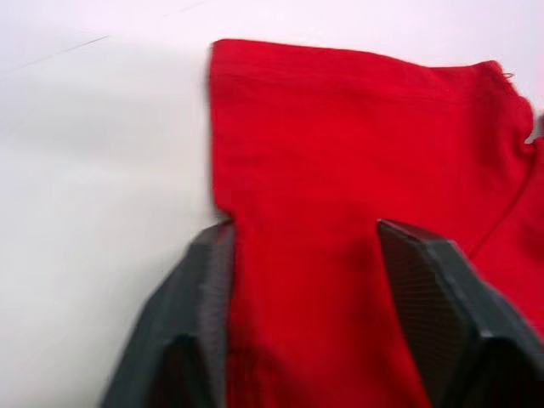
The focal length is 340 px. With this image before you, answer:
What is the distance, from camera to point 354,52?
14.2 centimetres

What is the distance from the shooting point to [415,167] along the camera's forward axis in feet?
0.405

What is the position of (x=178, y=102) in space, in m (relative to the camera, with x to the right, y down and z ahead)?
(-0.034, -0.036, 0.119)

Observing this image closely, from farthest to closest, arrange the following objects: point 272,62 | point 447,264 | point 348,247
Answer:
point 272,62, point 348,247, point 447,264

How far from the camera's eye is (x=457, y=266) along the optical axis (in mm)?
66

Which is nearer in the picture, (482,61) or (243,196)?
(243,196)

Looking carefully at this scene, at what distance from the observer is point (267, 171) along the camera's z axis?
0.103 meters

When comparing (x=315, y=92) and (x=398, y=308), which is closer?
(x=398, y=308)

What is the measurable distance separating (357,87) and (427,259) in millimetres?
82

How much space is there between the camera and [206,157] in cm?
11.5

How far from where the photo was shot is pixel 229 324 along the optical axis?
78 millimetres

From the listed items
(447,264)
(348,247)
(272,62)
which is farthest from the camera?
(272,62)

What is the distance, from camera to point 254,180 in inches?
3.98

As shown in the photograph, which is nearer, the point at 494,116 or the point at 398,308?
the point at 398,308

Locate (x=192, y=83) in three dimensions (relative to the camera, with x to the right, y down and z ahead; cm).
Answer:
(-2.9, -4.4, 12.3)

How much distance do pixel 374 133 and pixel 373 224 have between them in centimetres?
3.9

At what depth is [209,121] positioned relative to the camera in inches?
4.78

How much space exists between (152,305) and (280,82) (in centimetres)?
9.6

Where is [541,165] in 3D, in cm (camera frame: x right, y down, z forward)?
(10.2, -1.4, 12.5)

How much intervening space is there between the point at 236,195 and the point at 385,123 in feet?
0.226

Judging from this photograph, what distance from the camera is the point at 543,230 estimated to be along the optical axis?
10.9 cm

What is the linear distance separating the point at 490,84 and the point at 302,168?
102 millimetres

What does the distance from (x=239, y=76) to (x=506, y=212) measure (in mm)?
108
